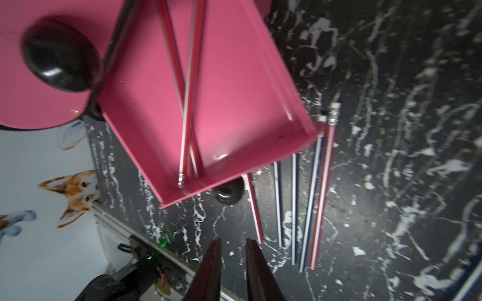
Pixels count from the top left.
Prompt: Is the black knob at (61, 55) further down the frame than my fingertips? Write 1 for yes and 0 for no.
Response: 0.

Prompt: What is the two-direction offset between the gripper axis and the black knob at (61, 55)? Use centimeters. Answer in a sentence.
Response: The in-plane displacement from the gripper axis to the black knob at (61, 55) amounts to 8.5 cm to the left and 9.1 cm up.

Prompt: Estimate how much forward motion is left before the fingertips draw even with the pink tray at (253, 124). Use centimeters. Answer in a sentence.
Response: In the pointing direction, the distance still to close between the jaws and the pink tray at (253, 124) is 7.7 cm.

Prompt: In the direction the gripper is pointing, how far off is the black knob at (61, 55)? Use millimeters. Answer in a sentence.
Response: In the pointing direction, the distance still to close between the jaws and the black knob at (61, 55) is 30 mm.

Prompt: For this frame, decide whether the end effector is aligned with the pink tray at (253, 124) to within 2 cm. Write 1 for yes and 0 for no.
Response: 0

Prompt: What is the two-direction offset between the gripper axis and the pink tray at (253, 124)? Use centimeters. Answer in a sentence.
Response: The sideways and vertical offset from the gripper's axis to the pink tray at (253, 124) is 1.5 cm to the right and 4.3 cm up.

